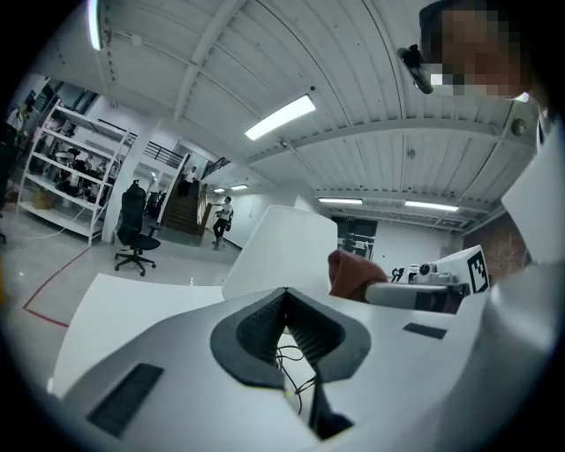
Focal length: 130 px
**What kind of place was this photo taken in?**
A large indoor workshop or lab

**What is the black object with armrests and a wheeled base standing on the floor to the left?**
It is a black office chair.

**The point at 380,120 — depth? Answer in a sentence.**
I'd estimate 4.2ft.

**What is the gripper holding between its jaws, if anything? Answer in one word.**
Nothing

